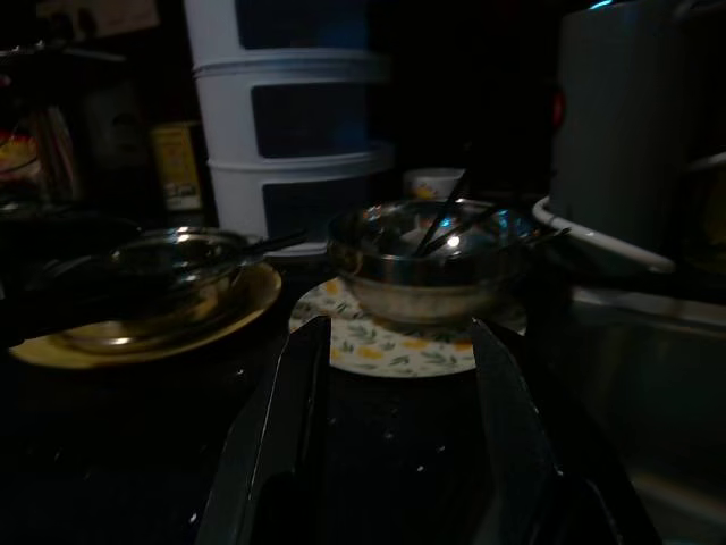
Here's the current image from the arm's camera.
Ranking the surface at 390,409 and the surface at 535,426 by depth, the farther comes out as the surface at 390,409.
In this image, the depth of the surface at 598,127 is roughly 16.1 inches.
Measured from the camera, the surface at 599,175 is 16.5 inches away.
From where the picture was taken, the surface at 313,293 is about 16.6 inches away.
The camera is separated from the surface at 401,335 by 13.6 inches.
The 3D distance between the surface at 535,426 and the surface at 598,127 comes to 16.2 inches.
